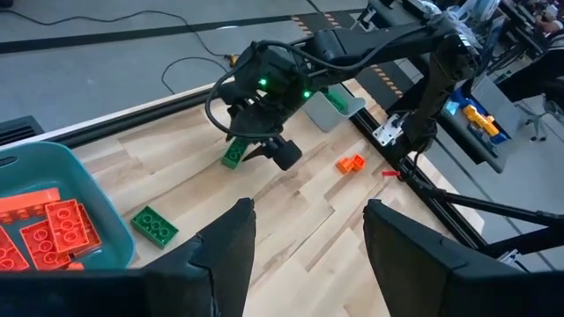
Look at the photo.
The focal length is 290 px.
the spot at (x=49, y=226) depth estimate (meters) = 0.35
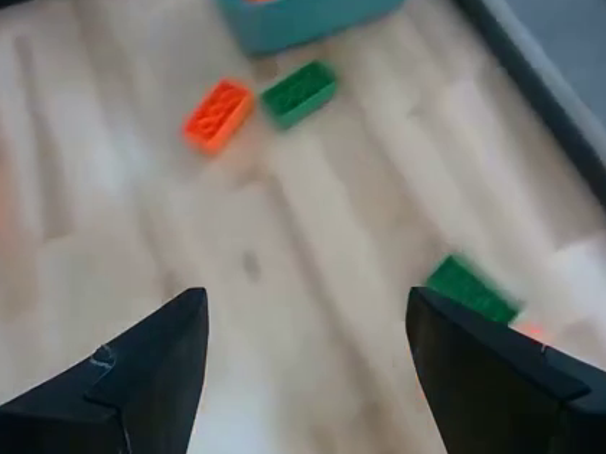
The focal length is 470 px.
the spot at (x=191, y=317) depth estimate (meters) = 0.09
